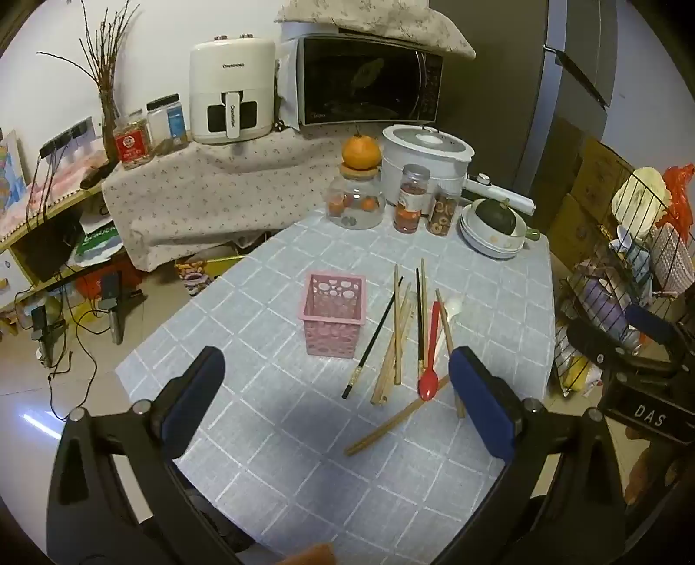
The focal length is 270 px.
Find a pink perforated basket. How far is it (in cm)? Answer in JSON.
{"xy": [334, 304], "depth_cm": 38.0}
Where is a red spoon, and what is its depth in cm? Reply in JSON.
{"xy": [428, 383], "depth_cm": 32.3}
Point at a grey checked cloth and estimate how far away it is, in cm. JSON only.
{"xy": [264, 453], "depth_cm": 26.6}
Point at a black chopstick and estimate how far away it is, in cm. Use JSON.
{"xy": [358, 369], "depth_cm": 35.4}
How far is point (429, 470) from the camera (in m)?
0.251
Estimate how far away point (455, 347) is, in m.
0.383
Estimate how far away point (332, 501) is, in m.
0.227
